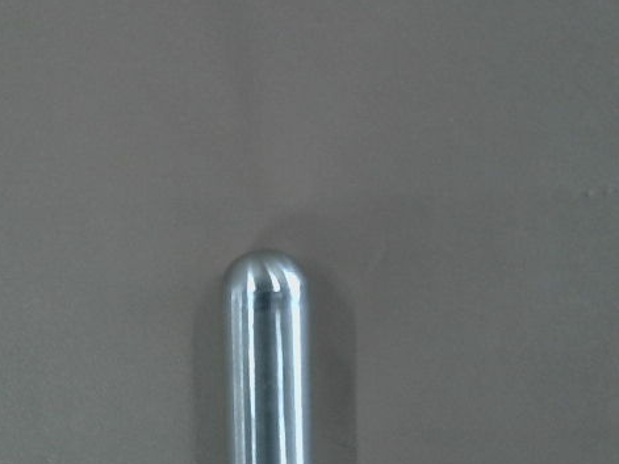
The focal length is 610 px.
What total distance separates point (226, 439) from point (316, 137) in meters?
0.096

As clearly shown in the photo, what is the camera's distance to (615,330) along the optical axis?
0.614ft

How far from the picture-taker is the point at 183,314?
0.585ft

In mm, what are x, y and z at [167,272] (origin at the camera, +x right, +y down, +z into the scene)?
(-41, 12, 176)

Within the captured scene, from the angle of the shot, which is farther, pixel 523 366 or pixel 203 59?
pixel 523 366

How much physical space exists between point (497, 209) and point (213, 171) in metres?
0.082

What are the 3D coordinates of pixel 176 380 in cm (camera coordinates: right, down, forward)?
(-4.0, 4.5, 18.2)

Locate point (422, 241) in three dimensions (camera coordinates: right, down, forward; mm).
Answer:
(32, 3, 179)

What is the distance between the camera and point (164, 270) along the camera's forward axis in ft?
0.576

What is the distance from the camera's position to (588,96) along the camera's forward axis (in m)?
0.174

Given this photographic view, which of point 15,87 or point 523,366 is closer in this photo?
point 15,87

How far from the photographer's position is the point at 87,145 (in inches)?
6.61

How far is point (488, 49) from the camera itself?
0.170 metres

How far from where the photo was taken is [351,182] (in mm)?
174

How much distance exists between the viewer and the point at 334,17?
0.544ft

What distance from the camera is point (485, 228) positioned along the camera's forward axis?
179mm

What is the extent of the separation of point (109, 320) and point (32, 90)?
0.068 metres

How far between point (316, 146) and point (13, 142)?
0.084 meters

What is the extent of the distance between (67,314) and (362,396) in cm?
9.1

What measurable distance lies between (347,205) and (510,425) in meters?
0.086
